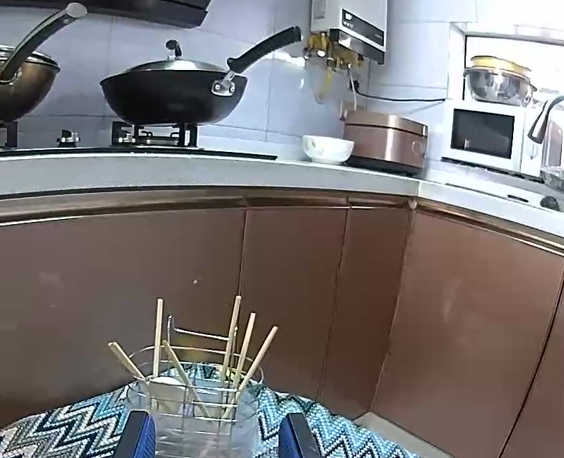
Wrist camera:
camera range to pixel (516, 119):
55.1 inches
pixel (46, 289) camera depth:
19.7 inches
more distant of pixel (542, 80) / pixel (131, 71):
pixel (542, 80)
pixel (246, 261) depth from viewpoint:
29.8 inches
